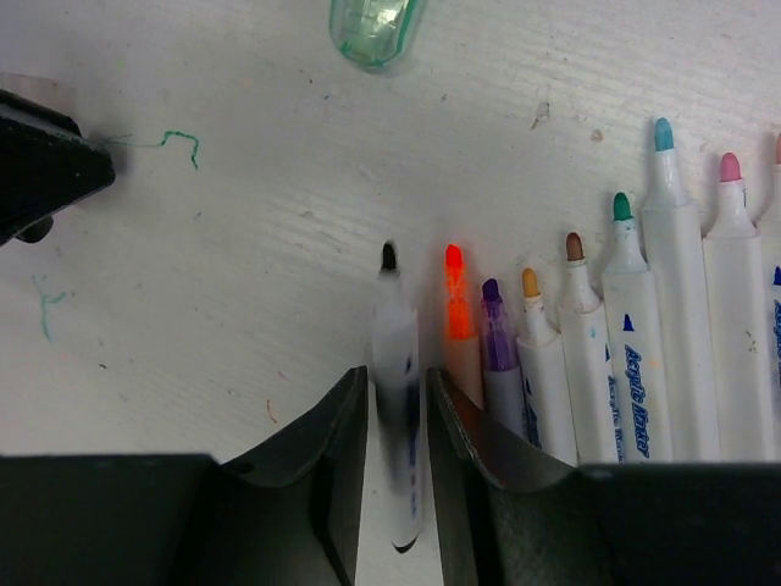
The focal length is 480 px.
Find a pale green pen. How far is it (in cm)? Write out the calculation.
Position in the image: (370, 29)
Edges: (331, 34), (411, 34)
Size in pixels = 411 - 331 = 80 px
Physical size ≈ 2.2 cm
Distance = focal length * physical size / size in pixels = 480 * 2.2 / 80 = 13.2 cm
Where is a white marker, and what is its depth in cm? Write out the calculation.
Position in the image: (627, 280)
Edges: (608, 331), (658, 325)
Size in pixels = sqrt((658 - 608)^2 + (331 - 325)^2) = 50 px
Physical size ≈ 1.2 cm
Distance = focal length * physical size / size in pixels = 480 * 1.2 / 50 = 11.5 cm
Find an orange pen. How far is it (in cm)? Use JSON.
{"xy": [461, 341], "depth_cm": 14.0}
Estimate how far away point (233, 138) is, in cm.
14.4
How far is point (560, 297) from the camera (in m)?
0.132
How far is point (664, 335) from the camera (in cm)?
12.2
